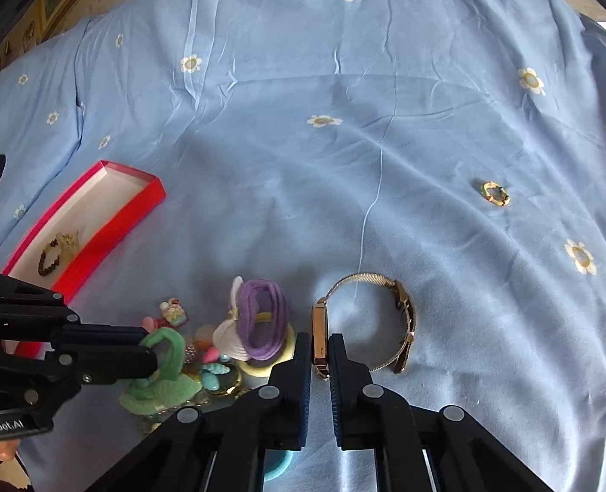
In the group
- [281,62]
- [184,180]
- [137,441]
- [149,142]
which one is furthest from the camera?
[149,142]

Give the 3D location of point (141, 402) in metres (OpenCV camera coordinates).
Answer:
(-0.083, 0.076, 0.097)

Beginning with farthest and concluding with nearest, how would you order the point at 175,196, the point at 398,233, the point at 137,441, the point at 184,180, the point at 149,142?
the point at 149,142
the point at 184,180
the point at 175,196
the point at 398,233
the point at 137,441

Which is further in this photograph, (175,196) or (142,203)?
(175,196)

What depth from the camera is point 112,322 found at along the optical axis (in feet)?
0.526

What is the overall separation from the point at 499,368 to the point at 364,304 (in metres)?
0.090

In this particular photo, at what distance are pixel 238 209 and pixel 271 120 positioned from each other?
0.185 meters

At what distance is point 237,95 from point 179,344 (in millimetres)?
436

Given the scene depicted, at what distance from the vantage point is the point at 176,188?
0.929ft

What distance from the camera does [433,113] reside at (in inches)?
11.37

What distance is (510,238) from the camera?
0.155 m

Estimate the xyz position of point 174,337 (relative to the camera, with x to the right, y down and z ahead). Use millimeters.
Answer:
(-62, 42, 111)

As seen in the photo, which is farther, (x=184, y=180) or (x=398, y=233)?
(x=184, y=180)

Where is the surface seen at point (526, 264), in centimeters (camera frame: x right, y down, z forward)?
(15.0, 0.8, 13.1)

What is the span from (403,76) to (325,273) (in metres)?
0.333

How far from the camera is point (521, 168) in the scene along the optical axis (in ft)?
0.746

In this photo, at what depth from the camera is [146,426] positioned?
0.103 meters

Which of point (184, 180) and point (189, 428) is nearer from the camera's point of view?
point (189, 428)

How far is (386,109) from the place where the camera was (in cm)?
30.7

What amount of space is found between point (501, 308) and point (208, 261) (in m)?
0.204

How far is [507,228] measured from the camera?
0.553ft

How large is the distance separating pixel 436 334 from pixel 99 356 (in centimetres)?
17.2

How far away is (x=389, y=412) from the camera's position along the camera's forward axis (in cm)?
6.3
